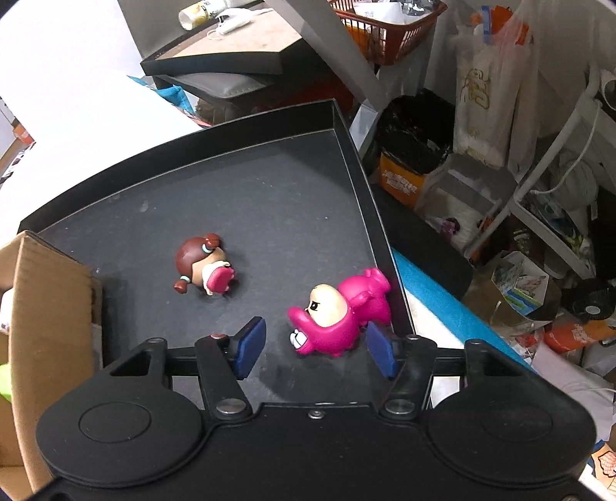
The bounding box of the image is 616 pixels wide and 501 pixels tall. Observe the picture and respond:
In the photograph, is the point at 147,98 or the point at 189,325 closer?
the point at 189,325

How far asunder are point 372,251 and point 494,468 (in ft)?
0.560

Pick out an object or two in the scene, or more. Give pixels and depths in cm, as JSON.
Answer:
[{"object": "tray floor", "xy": [250, 200], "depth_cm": 22.0}, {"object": "pink figurine", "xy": [339, 318], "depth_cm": 15.0}, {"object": "brown-haired doll figurine", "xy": [204, 266], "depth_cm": 17.7}]

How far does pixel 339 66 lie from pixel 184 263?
327mm

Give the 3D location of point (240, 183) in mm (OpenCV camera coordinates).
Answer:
(-63, -60, 227)

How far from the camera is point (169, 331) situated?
0.187 m

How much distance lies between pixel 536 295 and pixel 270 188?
474 millimetres

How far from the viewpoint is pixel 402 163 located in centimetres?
53.8

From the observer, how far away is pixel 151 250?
212 millimetres

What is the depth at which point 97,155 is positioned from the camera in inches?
11.26

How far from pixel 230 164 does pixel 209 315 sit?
130mm

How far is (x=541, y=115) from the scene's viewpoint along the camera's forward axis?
29.1 centimetres

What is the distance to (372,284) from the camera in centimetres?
16.4

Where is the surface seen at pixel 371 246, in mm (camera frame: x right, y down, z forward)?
(39, -7, 199)

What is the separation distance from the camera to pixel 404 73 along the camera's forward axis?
449 millimetres

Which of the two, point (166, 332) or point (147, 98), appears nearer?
point (166, 332)

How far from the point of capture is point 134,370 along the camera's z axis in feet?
0.237

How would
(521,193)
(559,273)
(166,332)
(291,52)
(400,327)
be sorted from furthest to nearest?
(559,273), (521,193), (291,52), (166,332), (400,327)
